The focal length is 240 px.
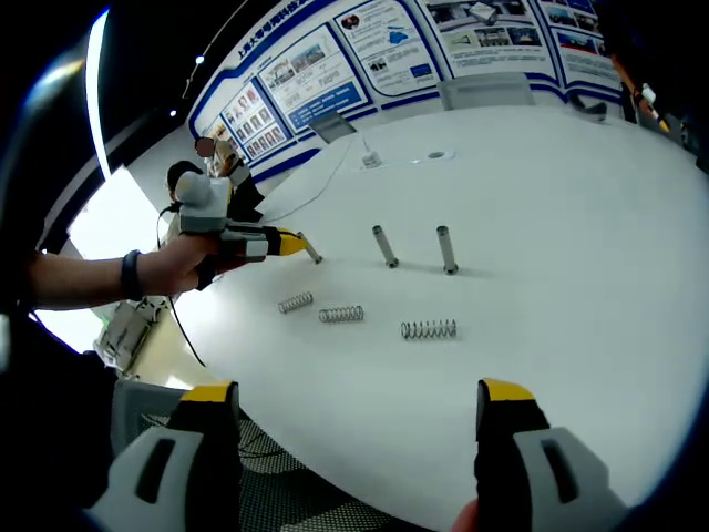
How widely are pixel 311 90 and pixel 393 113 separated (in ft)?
3.130

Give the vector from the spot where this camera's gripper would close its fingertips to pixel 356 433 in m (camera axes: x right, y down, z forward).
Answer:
(-0.006, 0.074, 0.040)

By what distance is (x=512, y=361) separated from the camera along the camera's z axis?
0.493 ft

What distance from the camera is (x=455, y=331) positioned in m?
0.193

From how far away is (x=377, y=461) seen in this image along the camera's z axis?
14.1 centimetres

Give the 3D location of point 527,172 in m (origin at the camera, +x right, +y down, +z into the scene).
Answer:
(0.291, -0.177, 0.296)

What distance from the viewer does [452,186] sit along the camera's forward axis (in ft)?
1.158

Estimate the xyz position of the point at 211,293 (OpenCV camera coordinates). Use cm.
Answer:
(-36.1, 4.5, 48.7)

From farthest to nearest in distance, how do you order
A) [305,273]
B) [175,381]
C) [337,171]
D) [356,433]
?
[175,381] → [337,171] → [305,273] → [356,433]

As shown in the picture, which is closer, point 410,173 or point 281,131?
point 410,173

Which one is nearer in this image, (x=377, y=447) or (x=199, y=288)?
(x=377, y=447)

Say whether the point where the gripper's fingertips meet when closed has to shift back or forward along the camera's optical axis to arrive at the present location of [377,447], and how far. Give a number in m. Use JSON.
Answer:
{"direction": "forward", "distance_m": 0.025}

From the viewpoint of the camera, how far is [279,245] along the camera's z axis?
0.971ft

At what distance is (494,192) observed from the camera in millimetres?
298

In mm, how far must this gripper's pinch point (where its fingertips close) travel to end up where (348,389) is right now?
87

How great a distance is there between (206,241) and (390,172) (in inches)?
16.19

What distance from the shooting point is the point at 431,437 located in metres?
0.140

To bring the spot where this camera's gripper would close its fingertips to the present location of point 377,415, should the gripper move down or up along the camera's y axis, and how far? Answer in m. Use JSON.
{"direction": "down", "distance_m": 0.056}

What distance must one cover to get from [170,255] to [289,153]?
124.18 inches

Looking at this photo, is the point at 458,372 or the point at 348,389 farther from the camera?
the point at 348,389

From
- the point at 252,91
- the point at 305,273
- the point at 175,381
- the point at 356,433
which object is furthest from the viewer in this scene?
the point at 252,91

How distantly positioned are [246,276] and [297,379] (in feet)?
0.980

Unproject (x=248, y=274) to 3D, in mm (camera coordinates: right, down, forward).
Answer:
(-231, -1, 452)

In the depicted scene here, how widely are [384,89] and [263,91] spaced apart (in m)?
1.587

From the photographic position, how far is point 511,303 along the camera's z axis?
18.4cm

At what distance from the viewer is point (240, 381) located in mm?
257

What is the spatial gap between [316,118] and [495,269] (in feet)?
8.996
